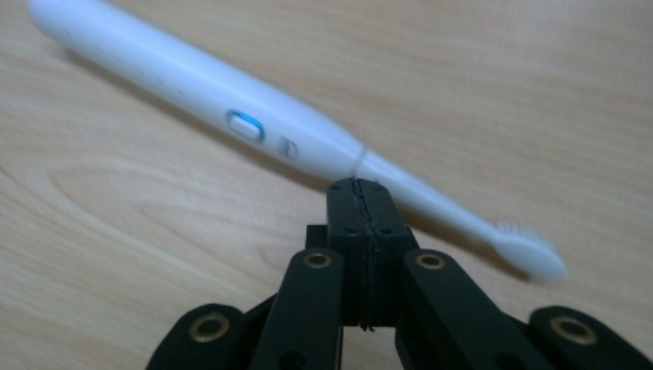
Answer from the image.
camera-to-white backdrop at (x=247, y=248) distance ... not in frame
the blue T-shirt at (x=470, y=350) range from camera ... not in the image
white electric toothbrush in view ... yes
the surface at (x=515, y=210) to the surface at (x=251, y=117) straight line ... 11.1 cm
